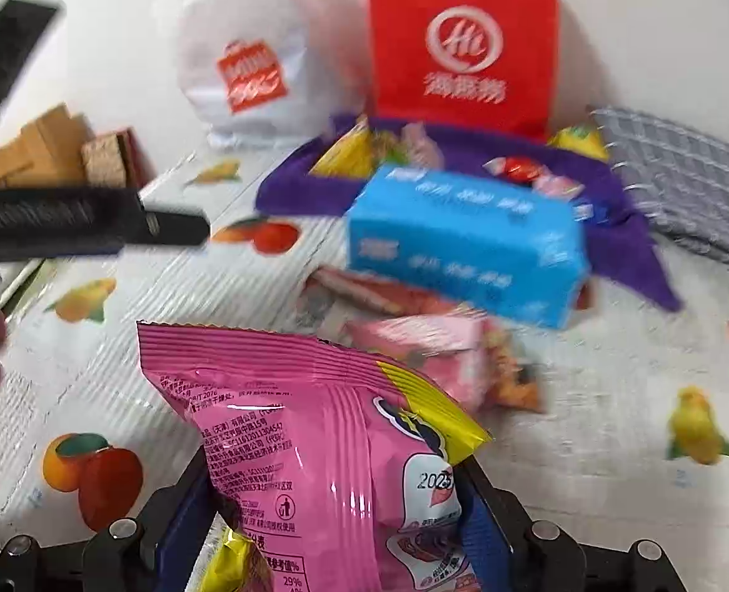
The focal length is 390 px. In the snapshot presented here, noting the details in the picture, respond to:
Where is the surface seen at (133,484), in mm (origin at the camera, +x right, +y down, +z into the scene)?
(-124, 98, 162)

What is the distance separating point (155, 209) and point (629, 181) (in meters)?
0.46

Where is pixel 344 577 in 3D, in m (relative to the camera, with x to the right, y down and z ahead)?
(-0.003, 0.061, 0.068)

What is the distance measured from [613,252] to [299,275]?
0.26 metres

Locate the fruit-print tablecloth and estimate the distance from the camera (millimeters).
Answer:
(609, 491), 152 millimeters

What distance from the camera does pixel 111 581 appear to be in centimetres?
4.4

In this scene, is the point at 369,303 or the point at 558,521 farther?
the point at 369,303

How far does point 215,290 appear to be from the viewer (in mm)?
281

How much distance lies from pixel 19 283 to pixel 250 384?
1110 millimetres

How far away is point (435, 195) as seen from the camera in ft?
0.82

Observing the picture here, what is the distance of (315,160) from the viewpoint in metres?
0.37

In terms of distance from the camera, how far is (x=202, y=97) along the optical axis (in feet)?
1.55

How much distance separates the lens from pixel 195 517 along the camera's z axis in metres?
0.07

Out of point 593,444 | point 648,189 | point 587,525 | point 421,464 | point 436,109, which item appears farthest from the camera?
point 436,109

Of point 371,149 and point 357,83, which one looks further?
point 357,83

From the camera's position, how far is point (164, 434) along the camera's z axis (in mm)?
187

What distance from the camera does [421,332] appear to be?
0.17 metres

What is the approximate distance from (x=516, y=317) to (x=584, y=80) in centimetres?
45.9
